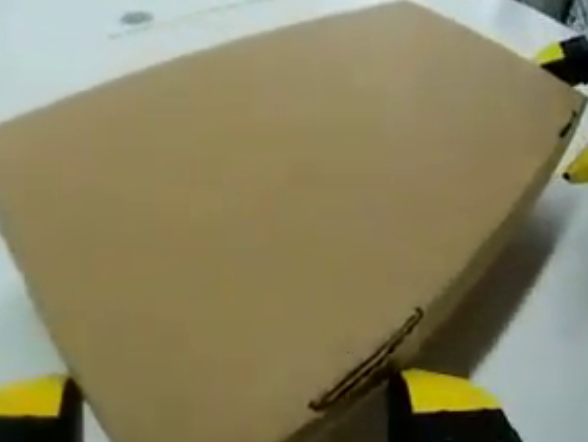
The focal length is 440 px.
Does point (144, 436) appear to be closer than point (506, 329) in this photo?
Yes

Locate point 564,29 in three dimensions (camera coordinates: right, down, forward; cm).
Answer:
(52.5, -34.0, 64.7)

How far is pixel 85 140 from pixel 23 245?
0.152 ft

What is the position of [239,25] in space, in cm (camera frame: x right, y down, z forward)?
(-5.5, -21.1, 43.4)

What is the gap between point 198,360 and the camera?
3.59 inches

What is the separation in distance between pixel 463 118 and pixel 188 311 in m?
0.145

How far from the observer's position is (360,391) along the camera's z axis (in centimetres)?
10.4

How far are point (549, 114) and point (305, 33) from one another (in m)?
0.138

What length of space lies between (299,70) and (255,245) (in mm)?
98

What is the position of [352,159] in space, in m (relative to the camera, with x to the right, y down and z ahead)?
(0.020, -0.021, 0.146)

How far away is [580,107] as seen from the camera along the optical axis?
0.210 meters

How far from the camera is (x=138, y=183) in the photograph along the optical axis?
12.4cm

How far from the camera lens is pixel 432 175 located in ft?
0.480

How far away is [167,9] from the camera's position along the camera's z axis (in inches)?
17.97

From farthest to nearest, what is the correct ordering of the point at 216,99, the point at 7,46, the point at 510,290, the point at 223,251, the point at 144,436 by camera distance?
the point at 7,46 → the point at 510,290 → the point at 216,99 → the point at 223,251 → the point at 144,436

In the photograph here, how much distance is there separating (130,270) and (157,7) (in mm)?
459

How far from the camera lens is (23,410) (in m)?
0.083

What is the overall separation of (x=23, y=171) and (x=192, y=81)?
0.253ft

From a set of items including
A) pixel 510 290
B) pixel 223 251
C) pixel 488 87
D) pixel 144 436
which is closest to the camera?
pixel 144 436

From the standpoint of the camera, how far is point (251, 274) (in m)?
0.109

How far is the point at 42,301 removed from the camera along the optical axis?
9.5cm

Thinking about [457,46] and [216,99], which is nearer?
[216,99]

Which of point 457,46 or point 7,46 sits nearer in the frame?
point 457,46
